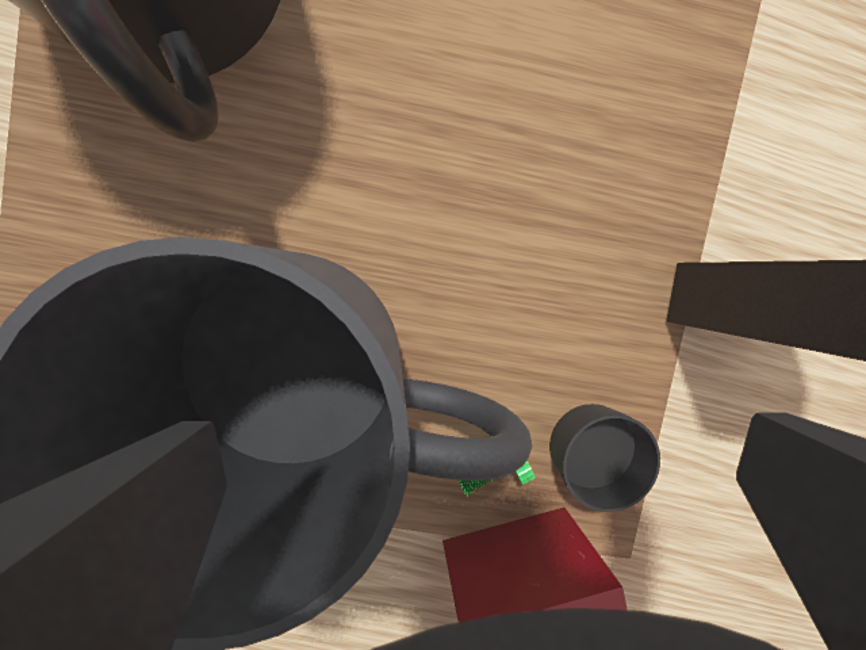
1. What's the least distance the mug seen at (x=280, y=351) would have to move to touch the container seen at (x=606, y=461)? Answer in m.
0.034
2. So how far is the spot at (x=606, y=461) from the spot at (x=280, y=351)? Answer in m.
0.134
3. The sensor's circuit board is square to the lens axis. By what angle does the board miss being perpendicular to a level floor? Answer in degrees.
82
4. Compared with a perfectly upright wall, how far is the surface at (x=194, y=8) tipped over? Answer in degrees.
0
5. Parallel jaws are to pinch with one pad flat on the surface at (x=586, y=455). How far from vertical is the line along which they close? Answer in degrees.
0
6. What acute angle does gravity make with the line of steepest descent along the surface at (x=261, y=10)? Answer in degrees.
0
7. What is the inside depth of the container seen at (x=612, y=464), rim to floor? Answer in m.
0.016
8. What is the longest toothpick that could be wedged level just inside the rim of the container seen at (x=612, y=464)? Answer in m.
0.035
